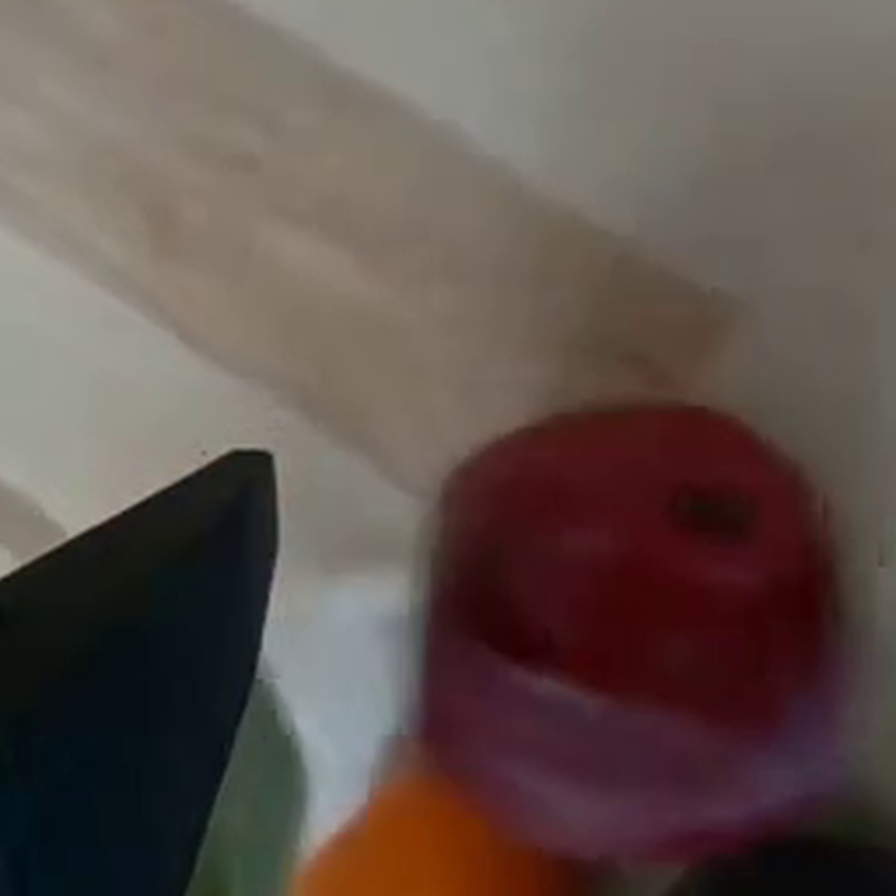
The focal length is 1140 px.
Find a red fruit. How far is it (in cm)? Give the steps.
Pixel: (635, 600)
Endpoints: (626, 407), (626, 862)
Size in pixels = 862 − 407 = 455 px
Real size ≈ 4.7 cm
Distance = focal length × real size ÷ size in pixels = 1140 × 4.7 ÷ 455 = 11.8 cm
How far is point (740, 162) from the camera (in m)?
0.118
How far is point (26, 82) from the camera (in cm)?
14.9
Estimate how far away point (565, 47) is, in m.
0.121
